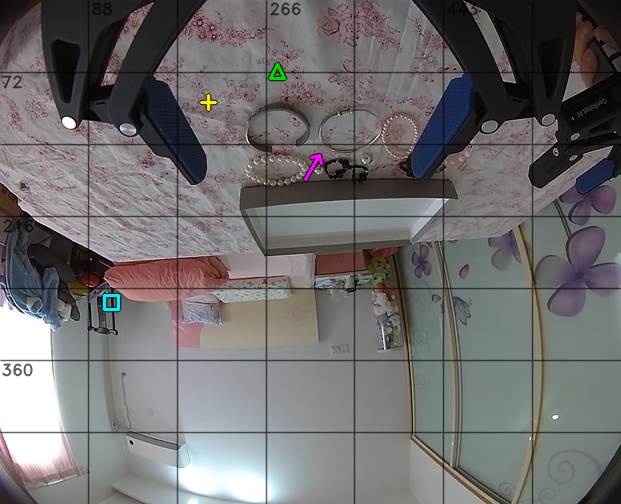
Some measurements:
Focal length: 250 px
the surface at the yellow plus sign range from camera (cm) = 18.5
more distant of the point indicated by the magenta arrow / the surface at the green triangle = point indicated by the magenta arrow
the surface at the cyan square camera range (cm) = 183.4
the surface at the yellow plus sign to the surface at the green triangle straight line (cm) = 7.1
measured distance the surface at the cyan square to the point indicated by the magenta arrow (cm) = 259.7
